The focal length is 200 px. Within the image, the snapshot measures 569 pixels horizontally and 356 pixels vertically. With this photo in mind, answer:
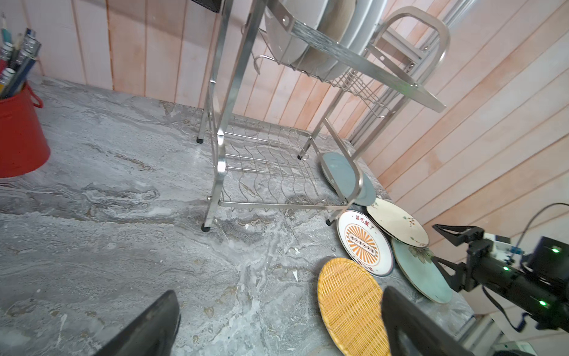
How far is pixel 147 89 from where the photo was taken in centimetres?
53.4

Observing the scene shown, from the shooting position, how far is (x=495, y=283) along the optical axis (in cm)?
39.6

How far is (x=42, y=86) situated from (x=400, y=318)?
0.661 meters

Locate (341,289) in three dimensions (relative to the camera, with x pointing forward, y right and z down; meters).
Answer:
(0.418, 0.117, 0.213)

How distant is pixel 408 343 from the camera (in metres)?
0.077

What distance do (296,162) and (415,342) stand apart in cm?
58.4

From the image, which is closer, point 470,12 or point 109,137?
point 109,137

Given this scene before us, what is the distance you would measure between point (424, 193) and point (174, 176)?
0.829m

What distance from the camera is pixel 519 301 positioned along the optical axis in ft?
1.203

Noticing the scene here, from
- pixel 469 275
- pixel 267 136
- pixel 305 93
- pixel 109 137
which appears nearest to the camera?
pixel 109 137

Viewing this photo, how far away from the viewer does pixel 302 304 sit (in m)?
0.370

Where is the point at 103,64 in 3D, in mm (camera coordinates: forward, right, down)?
(464, -415, -243)

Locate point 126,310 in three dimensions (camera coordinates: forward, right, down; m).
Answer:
(0.255, -0.204, 0.159)

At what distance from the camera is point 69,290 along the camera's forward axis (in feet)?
0.795

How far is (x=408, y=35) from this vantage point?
0.722 meters

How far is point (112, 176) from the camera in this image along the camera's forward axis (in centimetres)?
35.4

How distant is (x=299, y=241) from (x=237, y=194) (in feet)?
0.558

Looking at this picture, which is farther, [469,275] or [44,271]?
[469,275]

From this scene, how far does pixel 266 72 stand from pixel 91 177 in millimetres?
499

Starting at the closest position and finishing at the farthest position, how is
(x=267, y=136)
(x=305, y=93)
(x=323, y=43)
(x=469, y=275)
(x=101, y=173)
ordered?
(x=323, y=43), (x=101, y=173), (x=469, y=275), (x=267, y=136), (x=305, y=93)

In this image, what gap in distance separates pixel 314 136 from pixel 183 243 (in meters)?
0.438

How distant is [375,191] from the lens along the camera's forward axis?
30.60 inches

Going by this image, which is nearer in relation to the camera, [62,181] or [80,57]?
[62,181]
